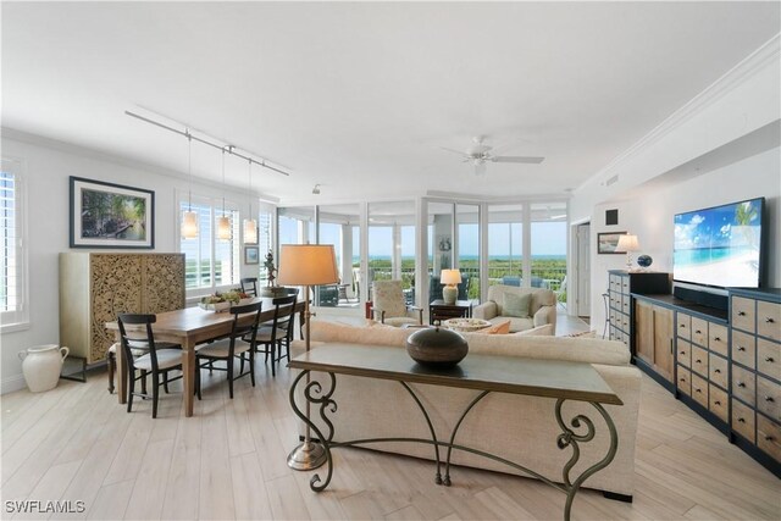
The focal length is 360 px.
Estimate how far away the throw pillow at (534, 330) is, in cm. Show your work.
Opposite edges: (514, 333), (553, 333)
Real size ~ 27.7 cm
Size in the image = 553 - 514 = 39 px
Depth = focal length * real size / size in the image = 360 * 27.7 / 39 = 255.7 cm
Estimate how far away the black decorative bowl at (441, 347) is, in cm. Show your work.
Opposite edges: (405, 347), (468, 347)
Real size ~ 33.6 cm
Size in the image = 468 - 405 = 63 px
Depth = focal length * real size / size in the image = 360 * 33.6 / 63 = 192.0 cm
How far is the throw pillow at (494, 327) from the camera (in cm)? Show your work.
Opposite edges: (477, 331), (510, 324)
Real size ~ 29.0 cm
Size in the image = sqrt((510 - 477)**2 + (331 - 324)**2) = 34 px
Depth = focal length * real size / size in the image = 360 * 29.0 / 34 = 307.1 cm
